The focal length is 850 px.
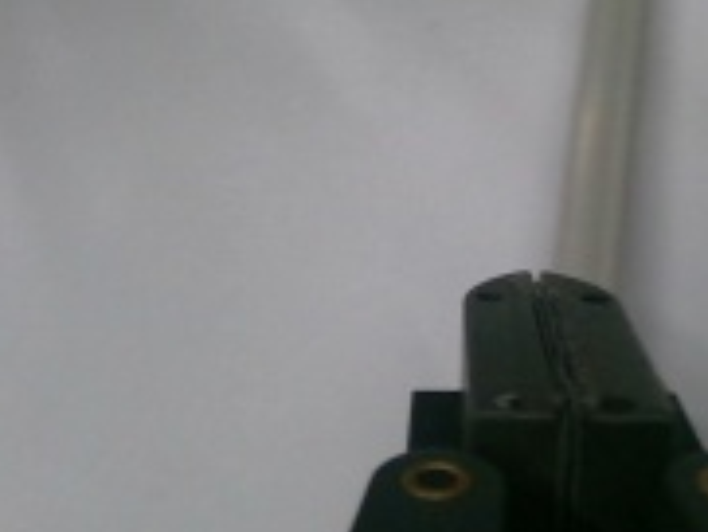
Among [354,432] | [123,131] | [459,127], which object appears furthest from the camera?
[123,131]

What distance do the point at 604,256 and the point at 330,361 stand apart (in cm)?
5.2

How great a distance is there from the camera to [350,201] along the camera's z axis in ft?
0.543

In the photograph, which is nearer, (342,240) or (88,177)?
(342,240)

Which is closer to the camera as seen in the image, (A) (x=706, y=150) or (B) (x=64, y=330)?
(A) (x=706, y=150)

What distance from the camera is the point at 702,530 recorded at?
6.5 centimetres

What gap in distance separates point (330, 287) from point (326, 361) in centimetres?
1.4

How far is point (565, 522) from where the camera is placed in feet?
0.259

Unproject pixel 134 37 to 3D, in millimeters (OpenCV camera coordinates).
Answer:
(-49, -52, 200)

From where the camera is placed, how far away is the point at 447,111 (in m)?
0.168

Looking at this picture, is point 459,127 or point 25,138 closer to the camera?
point 459,127

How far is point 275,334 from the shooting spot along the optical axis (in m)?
0.158

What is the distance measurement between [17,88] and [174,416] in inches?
3.64

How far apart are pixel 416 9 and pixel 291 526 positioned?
108 millimetres

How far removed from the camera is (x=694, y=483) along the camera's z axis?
71 millimetres

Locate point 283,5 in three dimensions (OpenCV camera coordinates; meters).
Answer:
(-0.015, -0.058, 0.192)

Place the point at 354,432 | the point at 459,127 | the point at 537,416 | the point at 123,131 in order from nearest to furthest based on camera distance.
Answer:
the point at 537,416
the point at 354,432
the point at 459,127
the point at 123,131

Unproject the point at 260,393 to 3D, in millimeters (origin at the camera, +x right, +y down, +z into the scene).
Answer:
(-16, 23, 154)

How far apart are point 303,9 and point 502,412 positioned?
134mm

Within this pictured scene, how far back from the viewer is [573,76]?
16.4cm

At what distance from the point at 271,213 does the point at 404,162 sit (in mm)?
28

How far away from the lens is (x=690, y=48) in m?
0.159

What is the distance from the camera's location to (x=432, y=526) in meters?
0.068
